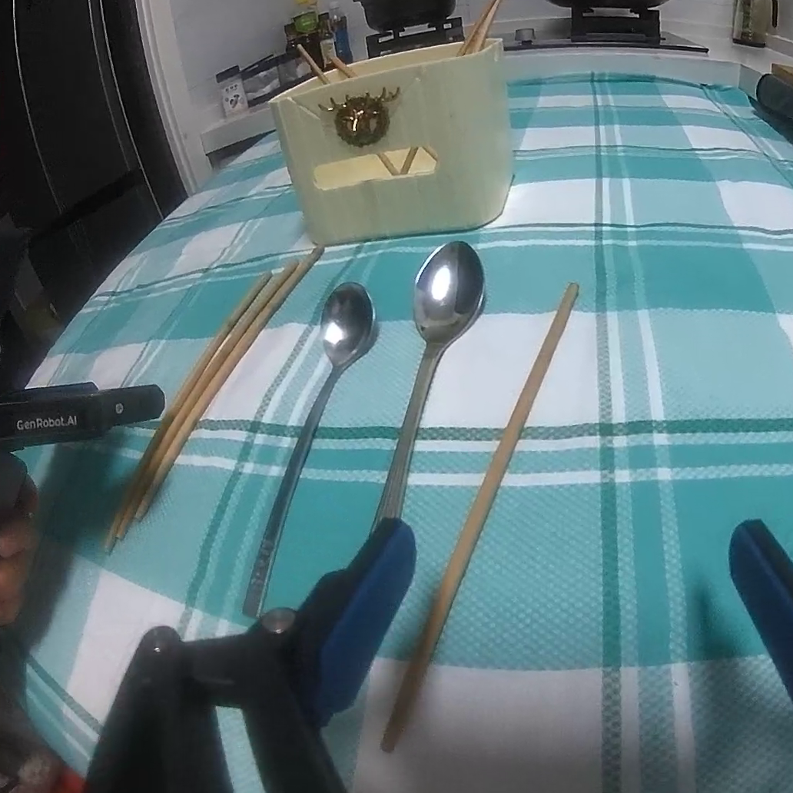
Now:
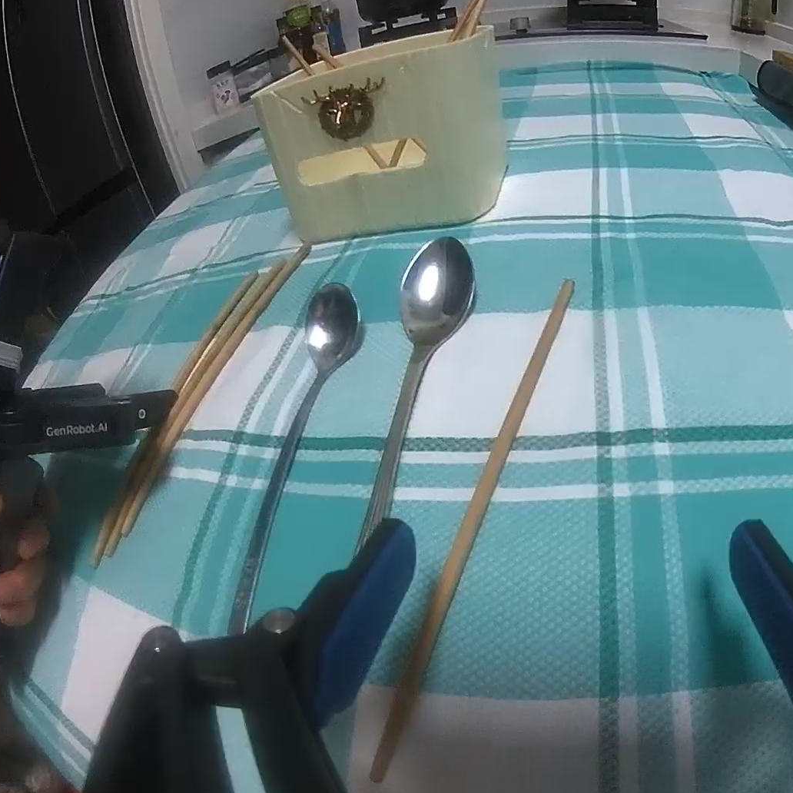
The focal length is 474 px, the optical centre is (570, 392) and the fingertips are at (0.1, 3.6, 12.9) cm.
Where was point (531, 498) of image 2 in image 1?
[537, 482]
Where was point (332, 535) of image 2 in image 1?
[349, 517]
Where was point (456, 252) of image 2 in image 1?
[467, 256]
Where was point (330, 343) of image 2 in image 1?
[344, 339]
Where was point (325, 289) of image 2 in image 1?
[340, 288]
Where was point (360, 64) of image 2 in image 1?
[377, 74]
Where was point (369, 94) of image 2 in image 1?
[384, 104]
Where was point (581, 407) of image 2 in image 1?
[585, 401]
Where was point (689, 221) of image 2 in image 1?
[689, 230]
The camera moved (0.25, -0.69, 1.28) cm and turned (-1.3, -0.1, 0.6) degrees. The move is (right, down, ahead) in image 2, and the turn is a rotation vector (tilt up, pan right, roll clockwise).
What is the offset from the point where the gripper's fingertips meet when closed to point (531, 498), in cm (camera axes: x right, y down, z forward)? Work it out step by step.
Match in image 1: (537, 482)
Lens distortion: small
Corrected for the turn = (537, 482) rotated by (1.3, 0.1, -0.6) degrees = (539, 471)
Disparity in y = 471 - 498 = -27 px
Pixels from centre = 471 - 392 = 79 px
Depth = (focal length · move down - pixels from centre · move ahead) / disparity = (474 · (-0.69) - 79 · 1.28) / (-27) = (-327.06 - 101.12) / (-27) = -428.18 / (-27) = 15.9 cm
Right of the camera = (x - centre x) · depth / focal length = (531 - 570) · 15.9 / 474 = -1.3 cm
Down from the camera = (y - centre y) · depth / focal length = (498 - 392) · 15.9 / 474 = 3.6 cm
Offset = (right, down, depth) - fingertips = (-1.3, 3.6, 15.9) - (0.1, 3.6, 12.9) = (-1.4, 0.0, 3.0) cm
Would closing now pinch that exact spot? no
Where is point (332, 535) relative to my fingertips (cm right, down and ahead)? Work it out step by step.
Match in image 1: (349, 517)
Lens distortion: too large to triangulate
Depth by eye ≈ 15.6 cm
Right of the camera ≈ -8.9 cm
Down from the camera ≈ 5.3 cm
Offset = (right, down, depth) - fingertips = (-8.9, 5.3, 15.6) - (0.1, 3.6, 12.9) = (-9.0, 1.7, 2.7) cm
Would closing now pinch that exact spot? no
